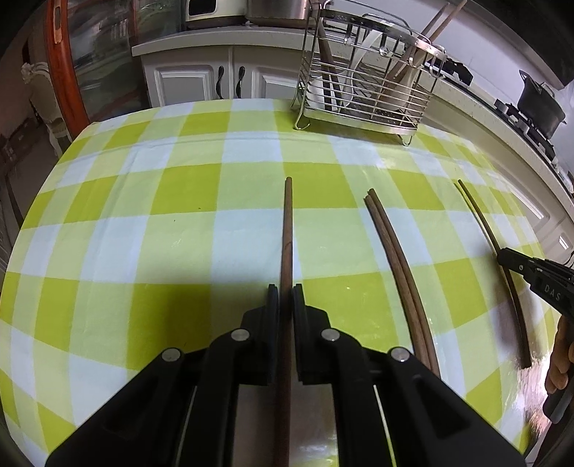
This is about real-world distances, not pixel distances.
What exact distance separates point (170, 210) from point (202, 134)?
0.372 ft

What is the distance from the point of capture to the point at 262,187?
0.183 metres

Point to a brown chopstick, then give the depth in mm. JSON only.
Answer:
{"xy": [288, 223], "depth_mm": 165}

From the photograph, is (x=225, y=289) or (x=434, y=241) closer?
(x=225, y=289)

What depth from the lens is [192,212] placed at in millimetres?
161

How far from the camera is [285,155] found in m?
0.212

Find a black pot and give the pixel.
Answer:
(541, 102)

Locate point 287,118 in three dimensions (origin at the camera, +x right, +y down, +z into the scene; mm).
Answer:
(0, -144, 257)

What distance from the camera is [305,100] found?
0.213 meters

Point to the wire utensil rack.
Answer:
(366, 88)

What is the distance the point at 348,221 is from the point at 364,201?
0.098ft

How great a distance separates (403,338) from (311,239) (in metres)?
0.095

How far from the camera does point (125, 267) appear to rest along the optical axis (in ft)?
0.421

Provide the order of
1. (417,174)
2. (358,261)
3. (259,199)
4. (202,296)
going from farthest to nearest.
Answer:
(417,174) > (259,199) > (358,261) > (202,296)

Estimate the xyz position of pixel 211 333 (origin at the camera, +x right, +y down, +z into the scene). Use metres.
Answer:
(-0.043, 0.057, 0.115)

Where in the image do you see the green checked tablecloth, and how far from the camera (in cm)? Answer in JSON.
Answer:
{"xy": [140, 252], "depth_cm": 13.7}

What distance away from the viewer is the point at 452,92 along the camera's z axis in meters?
0.295

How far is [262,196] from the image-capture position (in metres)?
0.177

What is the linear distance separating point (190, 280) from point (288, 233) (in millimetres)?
74

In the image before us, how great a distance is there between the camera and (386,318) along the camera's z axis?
0.130 meters

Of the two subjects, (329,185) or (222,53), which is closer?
(329,185)
